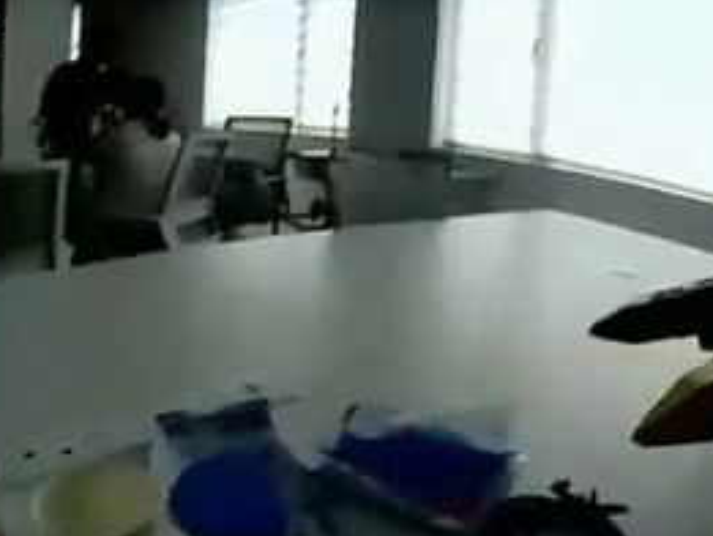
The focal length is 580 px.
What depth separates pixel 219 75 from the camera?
171.10 inches

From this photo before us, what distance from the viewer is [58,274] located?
917 millimetres

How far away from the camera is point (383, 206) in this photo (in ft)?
5.622

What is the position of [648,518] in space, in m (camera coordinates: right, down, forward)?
(0.224, 0.188, 0.372)

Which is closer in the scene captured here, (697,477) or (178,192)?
(697,477)

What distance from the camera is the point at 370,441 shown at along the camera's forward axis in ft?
1.395

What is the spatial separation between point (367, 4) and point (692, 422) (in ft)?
10.388

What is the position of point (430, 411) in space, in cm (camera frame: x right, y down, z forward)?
(6.9, 13.4, 52.8)

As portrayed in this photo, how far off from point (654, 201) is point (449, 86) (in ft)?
3.914

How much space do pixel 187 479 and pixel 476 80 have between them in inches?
103.15

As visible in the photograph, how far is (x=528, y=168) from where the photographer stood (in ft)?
8.200

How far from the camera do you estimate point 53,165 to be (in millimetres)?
1556

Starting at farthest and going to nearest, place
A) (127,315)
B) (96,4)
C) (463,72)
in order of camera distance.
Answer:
(96,4), (463,72), (127,315)

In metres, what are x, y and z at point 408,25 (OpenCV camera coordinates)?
(0.258, -1.247, 2.789)

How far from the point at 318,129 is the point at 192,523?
11.078 feet

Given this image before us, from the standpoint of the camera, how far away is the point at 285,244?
1119 mm

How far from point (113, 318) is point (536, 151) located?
7.183 ft

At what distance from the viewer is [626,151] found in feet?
7.025

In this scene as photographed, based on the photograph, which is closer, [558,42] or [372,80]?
[558,42]

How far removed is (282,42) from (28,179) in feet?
8.462

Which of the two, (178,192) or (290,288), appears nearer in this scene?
(290,288)

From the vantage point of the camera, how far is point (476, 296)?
0.855 m

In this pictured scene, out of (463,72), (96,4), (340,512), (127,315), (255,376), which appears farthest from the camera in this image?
(96,4)
